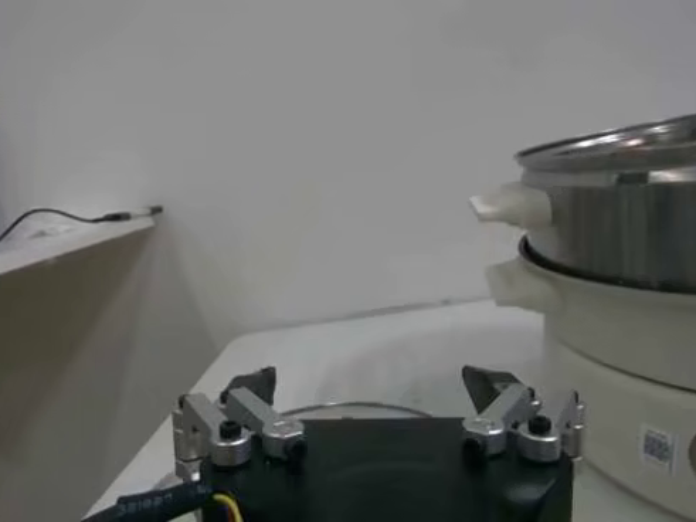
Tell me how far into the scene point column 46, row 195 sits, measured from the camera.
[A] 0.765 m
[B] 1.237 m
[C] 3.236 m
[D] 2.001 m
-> [A]
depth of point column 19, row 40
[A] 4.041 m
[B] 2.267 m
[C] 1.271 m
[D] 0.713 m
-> [D]
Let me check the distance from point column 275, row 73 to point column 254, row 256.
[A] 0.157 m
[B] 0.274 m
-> [B]
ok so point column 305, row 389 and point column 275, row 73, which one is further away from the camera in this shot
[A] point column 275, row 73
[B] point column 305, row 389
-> [A]
